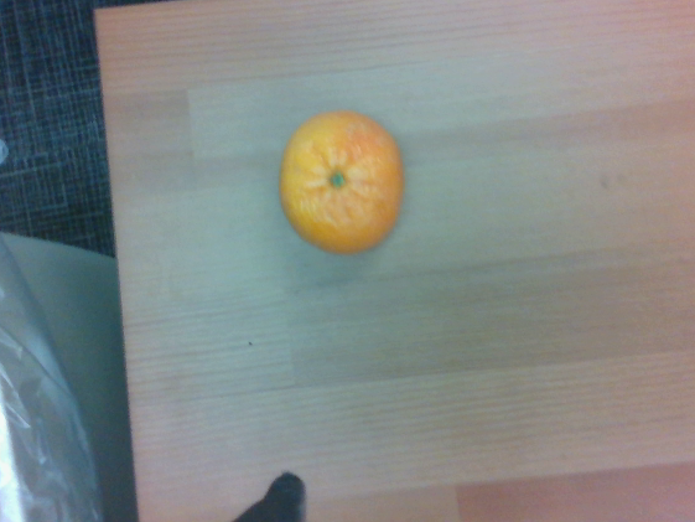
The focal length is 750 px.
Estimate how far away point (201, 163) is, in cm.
31.7
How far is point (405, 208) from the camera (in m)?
0.31
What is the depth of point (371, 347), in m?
0.31
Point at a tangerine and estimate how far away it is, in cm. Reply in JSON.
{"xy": [342, 180], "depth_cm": 27.3}
